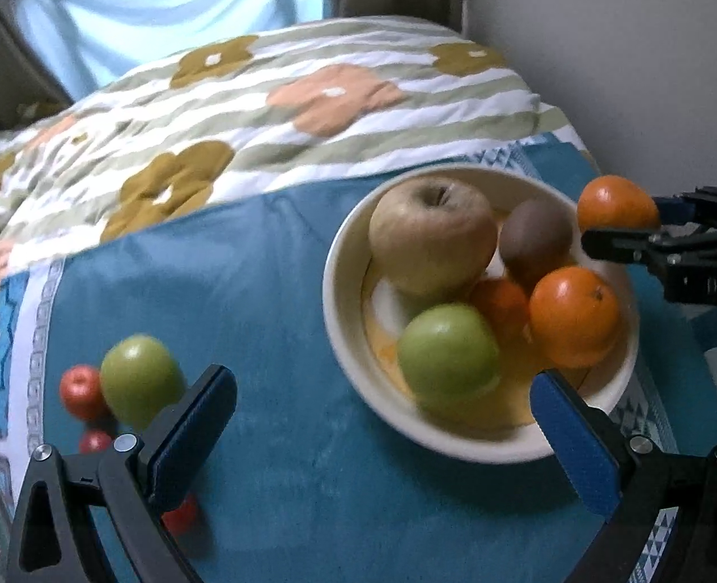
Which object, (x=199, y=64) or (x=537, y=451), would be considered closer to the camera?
(x=537, y=451)

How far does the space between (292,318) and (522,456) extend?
0.154 metres

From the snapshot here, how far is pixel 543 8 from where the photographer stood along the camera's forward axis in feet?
2.049

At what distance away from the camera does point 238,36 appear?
2.697 ft

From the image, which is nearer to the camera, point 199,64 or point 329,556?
point 329,556

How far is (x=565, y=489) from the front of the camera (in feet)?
0.502

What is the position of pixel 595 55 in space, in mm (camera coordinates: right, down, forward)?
(569, -569, 551)

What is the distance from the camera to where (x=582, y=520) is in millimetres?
141

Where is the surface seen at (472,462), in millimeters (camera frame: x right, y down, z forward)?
(60, 95, 168)

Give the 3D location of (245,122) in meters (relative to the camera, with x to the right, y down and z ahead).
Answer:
(-0.231, -0.329, 0.610)

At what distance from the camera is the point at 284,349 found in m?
0.206

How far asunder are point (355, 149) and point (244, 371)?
487 millimetres

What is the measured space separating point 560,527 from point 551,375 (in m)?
0.133

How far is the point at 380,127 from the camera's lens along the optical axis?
1.979ft

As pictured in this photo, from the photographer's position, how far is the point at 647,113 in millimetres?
489

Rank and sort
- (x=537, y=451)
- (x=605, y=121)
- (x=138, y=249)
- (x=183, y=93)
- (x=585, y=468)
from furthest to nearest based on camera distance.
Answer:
(x=183, y=93), (x=605, y=121), (x=138, y=249), (x=537, y=451), (x=585, y=468)

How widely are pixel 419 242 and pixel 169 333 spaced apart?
0.573ft

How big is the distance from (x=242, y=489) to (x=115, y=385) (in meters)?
0.089

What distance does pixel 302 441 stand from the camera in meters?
0.179

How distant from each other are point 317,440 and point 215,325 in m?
0.099

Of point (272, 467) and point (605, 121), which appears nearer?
point (272, 467)

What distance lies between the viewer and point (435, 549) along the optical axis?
0.145 m

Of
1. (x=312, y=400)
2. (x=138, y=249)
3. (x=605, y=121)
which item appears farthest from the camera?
(x=605, y=121)
